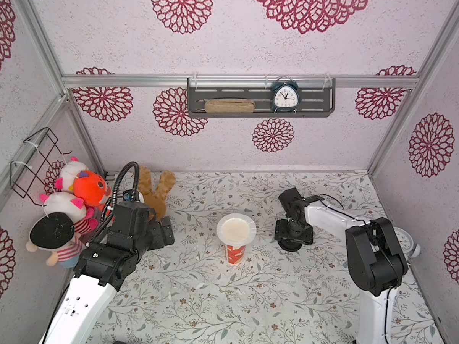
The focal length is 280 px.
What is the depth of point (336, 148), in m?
1.21
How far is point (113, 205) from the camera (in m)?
0.54
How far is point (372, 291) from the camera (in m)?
0.56
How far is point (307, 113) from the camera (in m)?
0.95
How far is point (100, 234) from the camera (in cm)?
54.1
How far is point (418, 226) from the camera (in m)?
1.01
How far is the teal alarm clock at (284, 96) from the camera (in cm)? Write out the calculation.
Endpoints: (284, 81), (284, 111)
Physical span ≈ 9.2 cm
Span in the image = 111 - 81 = 30 px
Depth = focal length * physical span / span in the image = 280 * 9.2 / 30 = 85.9 cm
